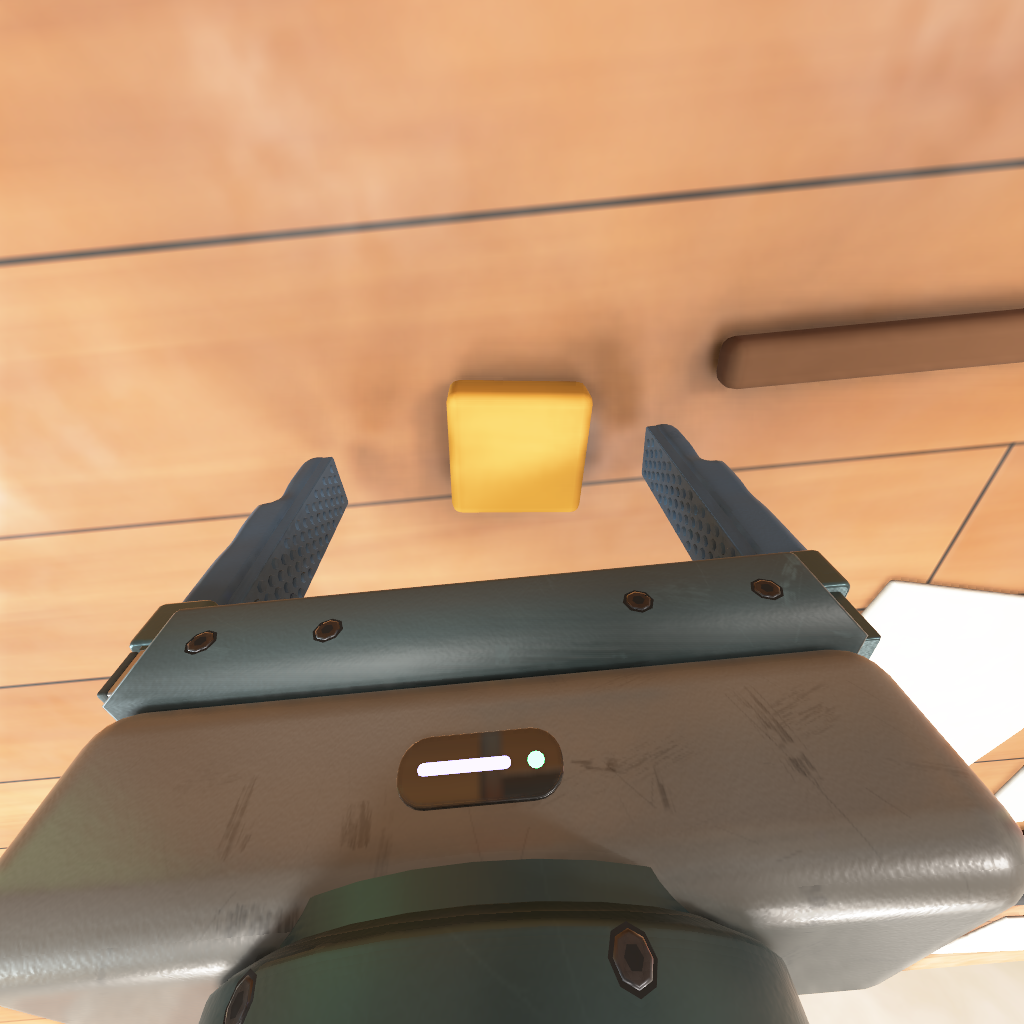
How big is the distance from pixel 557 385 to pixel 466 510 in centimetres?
5.9

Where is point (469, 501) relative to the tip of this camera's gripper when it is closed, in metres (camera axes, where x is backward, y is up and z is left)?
(-0.012, -0.013, 0.009)

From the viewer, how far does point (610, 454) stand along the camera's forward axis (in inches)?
7.41

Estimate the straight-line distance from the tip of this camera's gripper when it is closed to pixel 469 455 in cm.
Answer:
0.9

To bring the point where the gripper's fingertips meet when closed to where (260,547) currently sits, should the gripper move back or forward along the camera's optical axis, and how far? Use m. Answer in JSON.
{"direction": "back", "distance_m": 0.049}

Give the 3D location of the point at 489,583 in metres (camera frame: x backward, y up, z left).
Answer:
(-0.078, -0.013, 0.004)

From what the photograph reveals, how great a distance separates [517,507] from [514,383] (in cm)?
4.8

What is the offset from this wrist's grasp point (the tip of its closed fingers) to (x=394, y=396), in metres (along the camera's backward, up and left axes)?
(-0.007, 0.027, 0.038)

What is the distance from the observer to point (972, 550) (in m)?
0.23

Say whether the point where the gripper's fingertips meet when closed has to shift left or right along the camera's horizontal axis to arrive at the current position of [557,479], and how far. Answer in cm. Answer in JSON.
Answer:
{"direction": "right", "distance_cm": 2.5}

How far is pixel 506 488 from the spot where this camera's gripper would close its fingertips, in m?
0.01

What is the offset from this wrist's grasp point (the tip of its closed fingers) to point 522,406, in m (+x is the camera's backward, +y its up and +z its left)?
(0.009, 0.019, -0.011)

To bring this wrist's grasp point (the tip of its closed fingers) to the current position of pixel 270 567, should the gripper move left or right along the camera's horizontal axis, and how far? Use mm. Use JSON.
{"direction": "left", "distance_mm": 53}

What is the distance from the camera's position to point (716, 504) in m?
0.11

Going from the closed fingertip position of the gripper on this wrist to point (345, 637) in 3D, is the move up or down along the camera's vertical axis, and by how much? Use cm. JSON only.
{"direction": "down", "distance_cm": 3.7}

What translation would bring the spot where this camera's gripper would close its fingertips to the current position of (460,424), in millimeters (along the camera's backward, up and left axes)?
(6, 14, 11)

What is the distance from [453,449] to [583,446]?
4.8 centimetres

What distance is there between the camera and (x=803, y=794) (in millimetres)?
46

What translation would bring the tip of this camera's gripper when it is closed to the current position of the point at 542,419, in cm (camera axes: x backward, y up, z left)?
(0.6, 1.6, -1.8)

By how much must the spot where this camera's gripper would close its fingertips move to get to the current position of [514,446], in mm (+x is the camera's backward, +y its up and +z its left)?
(1, 7, -8)
